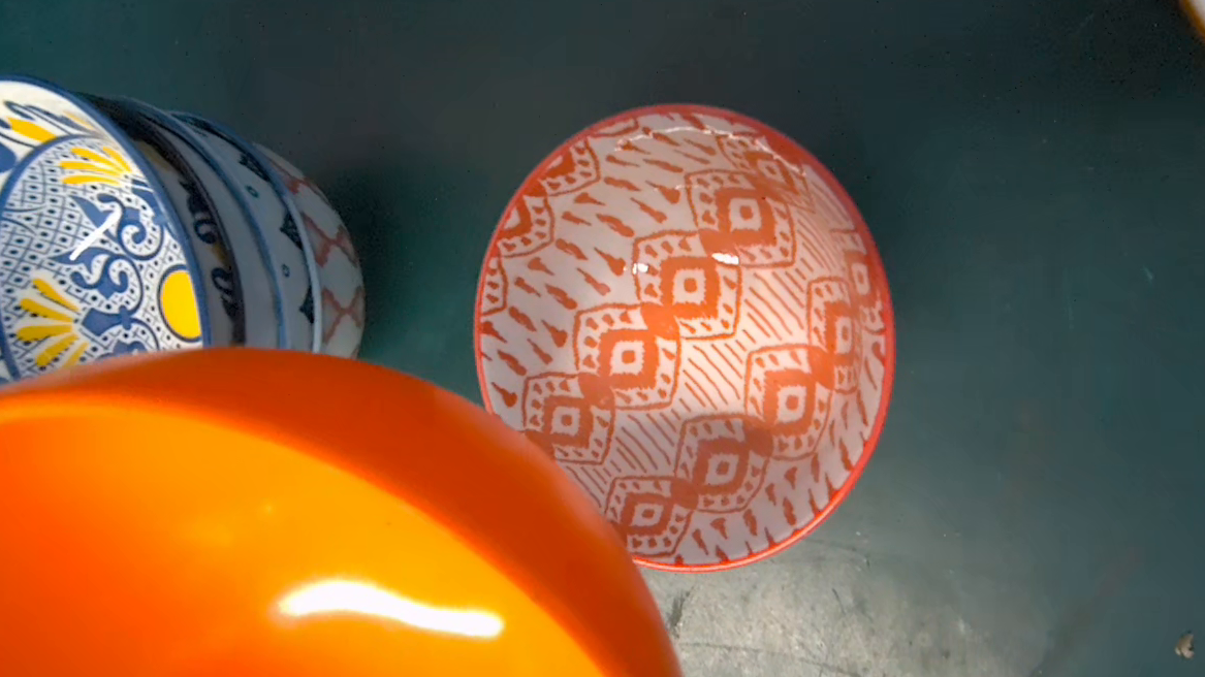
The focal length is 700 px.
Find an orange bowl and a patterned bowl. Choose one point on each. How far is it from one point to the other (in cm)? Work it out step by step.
Orange bowl: at (248, 644), depth ≈ 12.8 cm
Patterned bowl: at (682, 283), depth ≈ 21.5 cm
Gap in the image plane ≈ 11.2 cm
Depth gap = 21.5 − 12.8 = 8.7 cm
Total distance = √(gap in the image plane² + depth gap²) = √(11.2² + 8.7²) = 14.2 cm
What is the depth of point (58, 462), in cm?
9.9
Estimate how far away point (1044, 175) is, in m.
0.204
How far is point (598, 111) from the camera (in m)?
0.243
